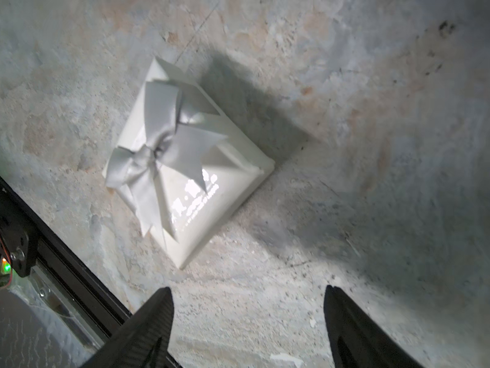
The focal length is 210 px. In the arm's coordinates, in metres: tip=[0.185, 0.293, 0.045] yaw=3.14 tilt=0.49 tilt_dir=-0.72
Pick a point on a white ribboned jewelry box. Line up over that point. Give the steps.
White ribboned jewelry box: pixel (194, 211)
Spot straight below the gripper: (269, 258)
Error right in the picture: about -0.026 m
Error up in the picture: about 0.036 m
Picture right, in the arm's axes = (cos(yaw), sin(yaw)) = (cos(3.14), sin(3.14)) = (-1.000, 0.002)
Picture up, in the arm's axes = (-sin(yaw), cos(yaw)) = (-0.002, -1.000)
Move = error right * picture right + error up * picture up = -0.026 * (-1.000, 0.002) + 0.036 * (-0.002, -1.000) = (0.026, -0.036) m
Goal = tip + move = (0.185, 0.293) + (0.026, -0.036) = (0.211, 0.257) m
Distance to move = sqrt(0.026^2 + (-0.036)^2) = 0.044 m
Lined up before the move (within 0.02 m)? 0.044 >= 0.02, so no
